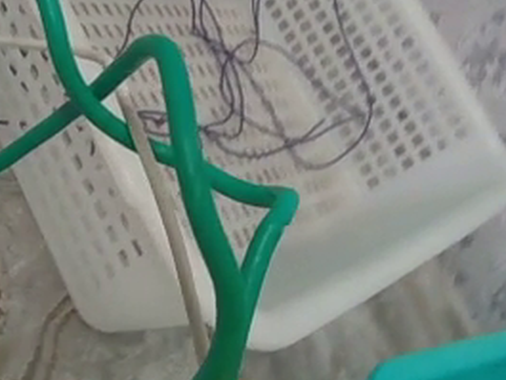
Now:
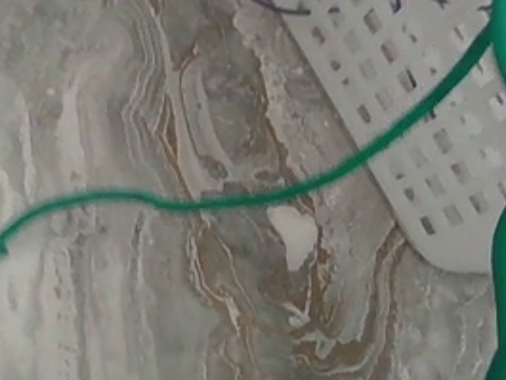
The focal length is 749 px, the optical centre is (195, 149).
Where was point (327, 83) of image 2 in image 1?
[21, 179]
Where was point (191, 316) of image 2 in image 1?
out of view
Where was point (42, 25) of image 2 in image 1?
out of view
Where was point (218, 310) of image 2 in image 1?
out of view
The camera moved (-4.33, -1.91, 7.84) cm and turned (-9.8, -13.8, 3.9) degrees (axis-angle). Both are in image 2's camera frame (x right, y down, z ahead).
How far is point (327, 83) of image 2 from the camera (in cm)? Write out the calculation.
In image 1: (21, 179)
Lens distortion: small
With the camera's turn undone = (21, 179) rotated by (9.8, 13.8, -3.9) degrees = (202, 56)
Parallax in x = 202 - 327 = -125 px
Pixels from centre = 202 - 195 = 7 px
Depth = (focal length · move right - pixels from centre · move ahead) / parallax = (749 · (-4.33) - 7 · 7.84) / (-125) = (-3243.17 - 54.88) / (-125) = -3298.05 / (-125) = 26.4 cm
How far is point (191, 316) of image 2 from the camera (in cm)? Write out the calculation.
In image 1: out of view, so can't triangulate
Estimated depth ≈ 21.3 cm
